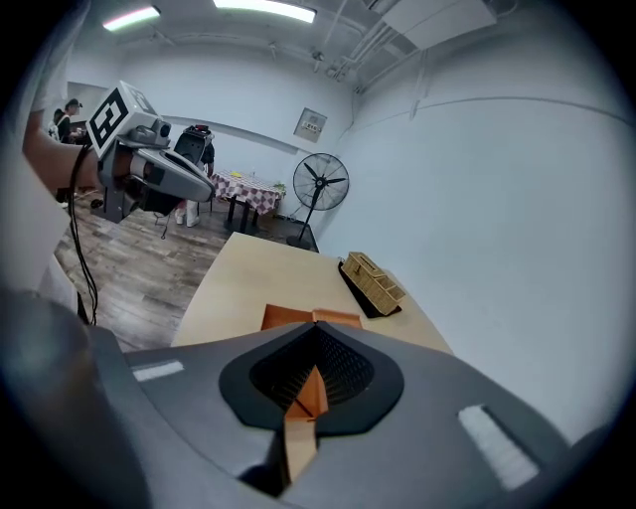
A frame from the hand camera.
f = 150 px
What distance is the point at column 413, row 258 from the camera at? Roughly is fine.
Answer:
82 centimetres
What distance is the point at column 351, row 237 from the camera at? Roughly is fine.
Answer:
157 centimetres
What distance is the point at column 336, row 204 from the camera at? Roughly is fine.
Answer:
201 centimetres
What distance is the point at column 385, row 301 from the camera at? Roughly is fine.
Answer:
54 centimetres
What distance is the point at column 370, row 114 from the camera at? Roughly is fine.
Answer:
172 centimetres
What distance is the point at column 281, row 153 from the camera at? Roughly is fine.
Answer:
241 centimetres
